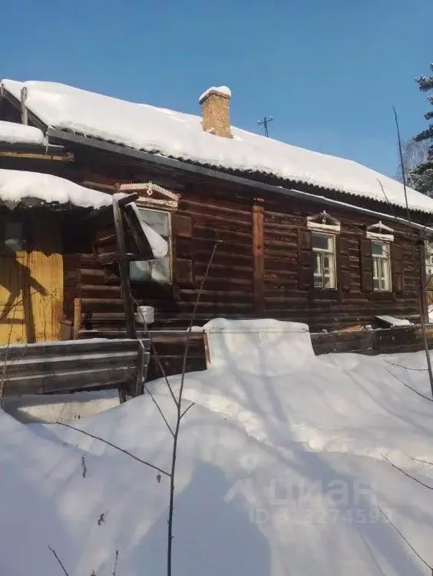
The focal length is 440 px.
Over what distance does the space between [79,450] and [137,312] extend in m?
3.74

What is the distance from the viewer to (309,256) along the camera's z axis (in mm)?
10023

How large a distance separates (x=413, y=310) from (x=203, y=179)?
7932mm

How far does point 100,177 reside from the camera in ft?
23.2

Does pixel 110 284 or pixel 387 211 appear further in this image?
pixel 387 211

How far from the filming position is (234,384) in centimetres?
529

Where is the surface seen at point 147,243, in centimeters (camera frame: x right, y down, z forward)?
(-88, -57, 561)

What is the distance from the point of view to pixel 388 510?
2.92 meters

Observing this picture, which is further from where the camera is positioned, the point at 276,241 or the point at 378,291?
the point at 378,291

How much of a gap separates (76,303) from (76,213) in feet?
4.49

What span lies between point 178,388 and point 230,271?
4180mm

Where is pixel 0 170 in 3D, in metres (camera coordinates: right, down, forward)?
(-2.60, -1.42, 5.31)

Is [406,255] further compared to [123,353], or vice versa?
[406,255]

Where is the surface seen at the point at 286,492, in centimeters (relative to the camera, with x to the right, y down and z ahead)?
(48, 140, 302)

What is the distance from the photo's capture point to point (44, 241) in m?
6.37

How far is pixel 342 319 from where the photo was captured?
1068 cm

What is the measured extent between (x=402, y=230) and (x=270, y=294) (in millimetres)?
5501

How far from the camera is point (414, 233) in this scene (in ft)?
42.3

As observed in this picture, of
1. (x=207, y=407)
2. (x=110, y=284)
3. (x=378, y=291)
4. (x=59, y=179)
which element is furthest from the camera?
(x=378, y=291)

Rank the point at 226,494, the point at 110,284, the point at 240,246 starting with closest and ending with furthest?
the point at 226,494, the point at 110,284, the point at 240,246

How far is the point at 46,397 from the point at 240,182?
17.8ft

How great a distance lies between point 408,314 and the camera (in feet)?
41.1

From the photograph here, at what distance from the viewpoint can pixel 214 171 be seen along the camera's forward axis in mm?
7848
